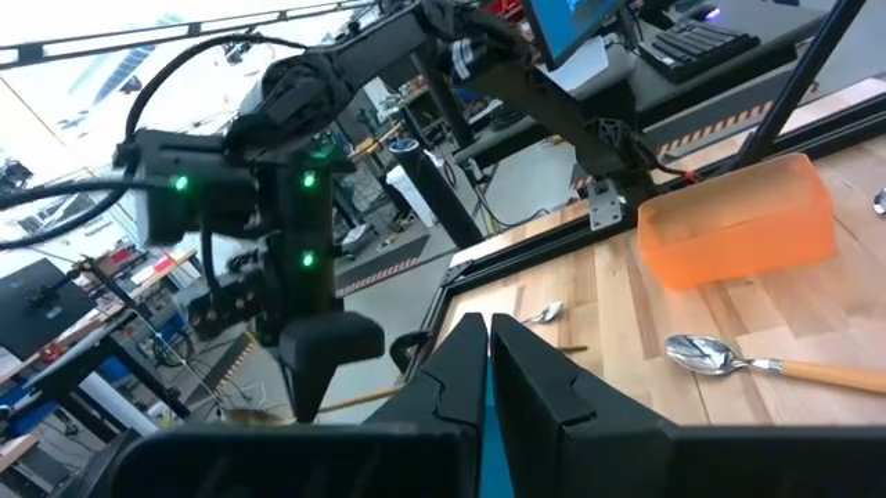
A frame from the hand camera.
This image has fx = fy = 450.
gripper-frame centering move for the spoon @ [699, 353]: 0.23 meters right and 0.18 meters down
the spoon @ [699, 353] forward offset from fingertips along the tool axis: 0.27 meters
